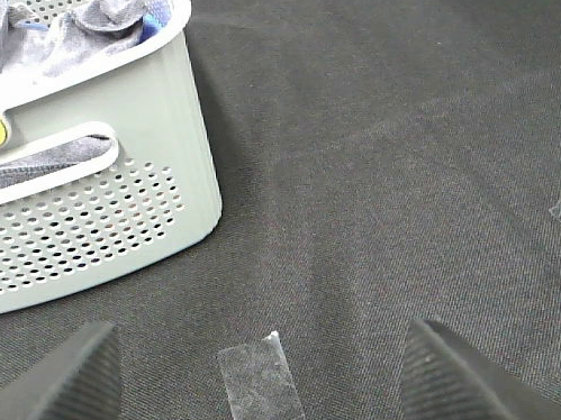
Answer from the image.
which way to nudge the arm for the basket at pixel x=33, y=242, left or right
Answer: Hmm, left.
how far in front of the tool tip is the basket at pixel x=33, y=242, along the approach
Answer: 24.7 cm more.
